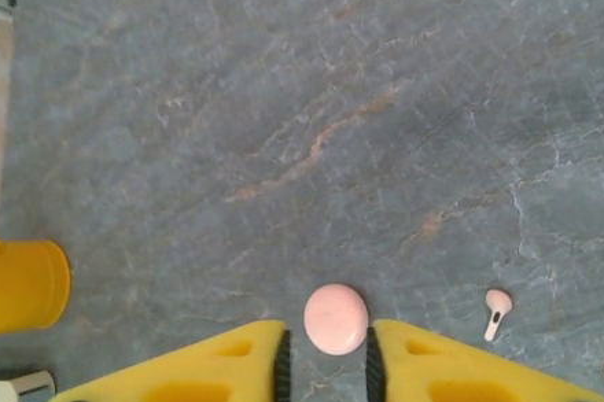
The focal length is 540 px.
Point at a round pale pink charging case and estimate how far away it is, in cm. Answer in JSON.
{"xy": [337, 314], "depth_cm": 38.2}
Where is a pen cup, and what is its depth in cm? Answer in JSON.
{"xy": [10, 284], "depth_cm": 50.5}
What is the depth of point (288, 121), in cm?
45.2
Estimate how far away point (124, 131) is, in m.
0.553
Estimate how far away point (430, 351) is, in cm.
7.7
